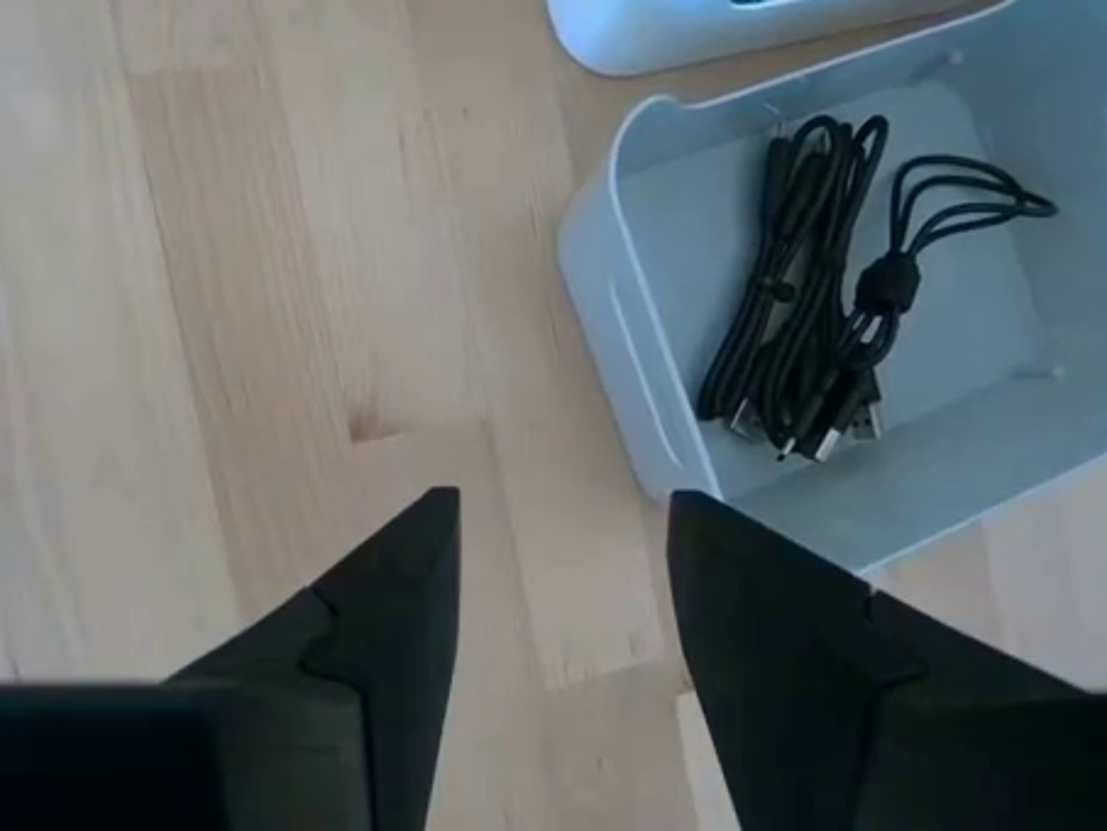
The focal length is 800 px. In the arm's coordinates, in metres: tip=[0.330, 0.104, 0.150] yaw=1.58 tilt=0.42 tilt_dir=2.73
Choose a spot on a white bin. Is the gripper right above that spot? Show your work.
White bin: pixel (1078, 333)
Going straight down, the gripper lands at: (441, 454)
Error right in the image ≈ 0.236 m
Error up in the image ≈ 0.044 m
Image right, in the arm's axes = (cos(yaw), sin(yaw)) = (cos(1.58), sin(1.58)) = (-0.009, 1.000)
Image up, in the arm's axes = (-sin(yaw), cos(yaw)) = (-1.000, -0.009)
Move = error right × image right + error up × image up = 0.236 × (-0.009, 1.000) + 0.044 × (-1.000, -0.009) = (-0.046, 0.236) m
Target = tip + move = (0.330, 0.104) + (-0.046, 0.236) = (0.284, 0.340) m
Distance to move = √((-0.046)² + 0.236²) = 0.240 m
Lined up (within 0.02 m)? 0.240 ≥ 0.02, so no
